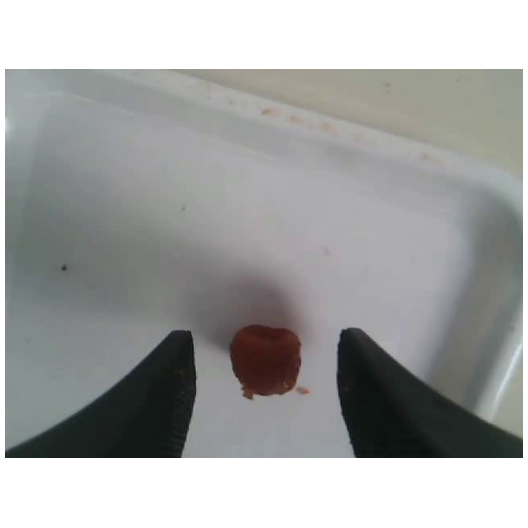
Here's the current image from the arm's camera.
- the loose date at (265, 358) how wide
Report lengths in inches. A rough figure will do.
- 1 inch
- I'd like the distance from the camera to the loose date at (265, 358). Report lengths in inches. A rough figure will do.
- 5 inches
